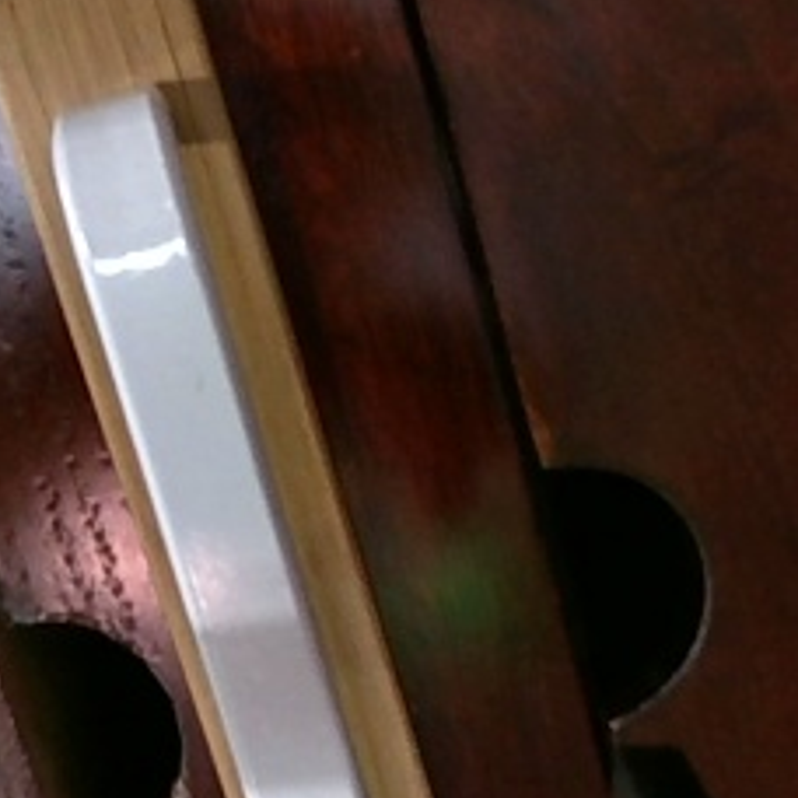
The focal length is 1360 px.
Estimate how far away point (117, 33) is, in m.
0.181
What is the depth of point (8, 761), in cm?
20.2
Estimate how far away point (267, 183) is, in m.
0.190
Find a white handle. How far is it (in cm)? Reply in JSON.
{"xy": [120, 180], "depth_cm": 15.8}
